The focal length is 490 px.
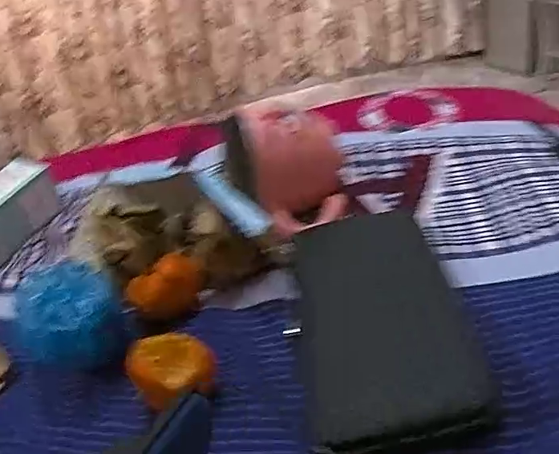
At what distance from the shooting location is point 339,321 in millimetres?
232

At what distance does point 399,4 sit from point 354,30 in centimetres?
30.3

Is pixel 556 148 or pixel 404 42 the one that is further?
pixel 404 42

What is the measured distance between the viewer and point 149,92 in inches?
91.88

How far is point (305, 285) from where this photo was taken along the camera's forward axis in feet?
0.860

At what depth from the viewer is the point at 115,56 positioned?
2199 mm

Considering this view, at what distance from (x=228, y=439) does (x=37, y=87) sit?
93.14 inches

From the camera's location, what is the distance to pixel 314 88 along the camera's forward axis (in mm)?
2588

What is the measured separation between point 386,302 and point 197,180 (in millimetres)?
136

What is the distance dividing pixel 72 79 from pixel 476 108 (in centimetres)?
220.4

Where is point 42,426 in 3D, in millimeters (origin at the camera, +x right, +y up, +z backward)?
(-133, -101, -228)

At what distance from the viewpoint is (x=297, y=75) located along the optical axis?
8.499 feet

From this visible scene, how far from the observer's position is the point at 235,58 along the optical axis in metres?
2.423

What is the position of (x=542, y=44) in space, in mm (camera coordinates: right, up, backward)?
(1351, 1009, -2246)

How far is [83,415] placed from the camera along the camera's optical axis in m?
0.231

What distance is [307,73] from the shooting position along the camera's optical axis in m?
2.601

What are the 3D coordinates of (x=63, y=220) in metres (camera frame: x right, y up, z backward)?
(-0.197, 0.007, -0.417)

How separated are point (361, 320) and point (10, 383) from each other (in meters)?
0.216

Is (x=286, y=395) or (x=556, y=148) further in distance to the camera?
(x=556, y=148)

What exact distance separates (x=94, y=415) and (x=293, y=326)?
4.61 inches

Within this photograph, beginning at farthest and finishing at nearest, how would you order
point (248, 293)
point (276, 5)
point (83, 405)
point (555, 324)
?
point (276, 5), point (248, 293), point (83, 405), point (555, 324)

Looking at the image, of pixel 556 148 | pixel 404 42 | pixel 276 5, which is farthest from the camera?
pixel 404 42

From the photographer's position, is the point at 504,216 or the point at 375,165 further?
the point at 375,165
